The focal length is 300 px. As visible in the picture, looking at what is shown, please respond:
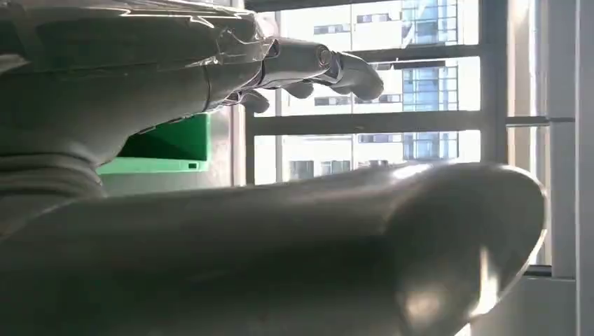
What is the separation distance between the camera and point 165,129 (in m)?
0.429

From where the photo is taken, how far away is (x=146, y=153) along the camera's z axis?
1.411ft

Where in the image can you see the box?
(168, 143)
